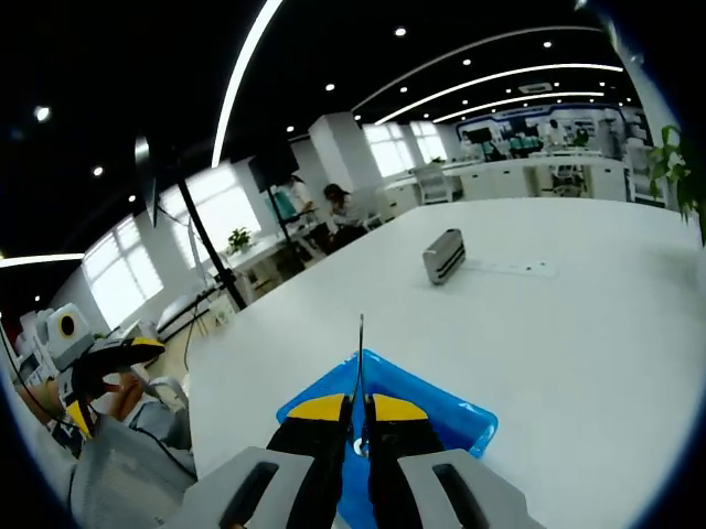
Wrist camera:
The distance between the lens and the spot at pixel (x=410, y=258) is 0.562 meters.
Of the two, the spot at pixel (x=180, y=186) and the spot at pixel (x=388, y=283), the farther is the spot at pixel (x=180, y=186).
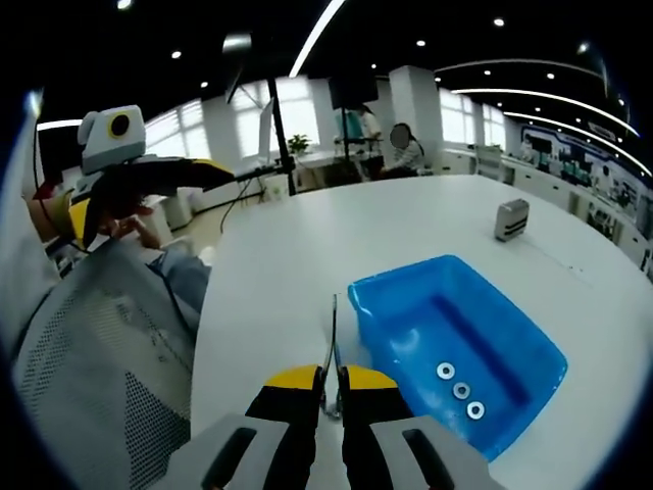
The distance between the lens and the spot at pixel (x=253, y=439) is 0.043 meters.
Of the two, the spot at pixel (x=195, y=102) and the spot at pixel (x=234, y=345), the farther is the spot at pixel (x=195, y=102).
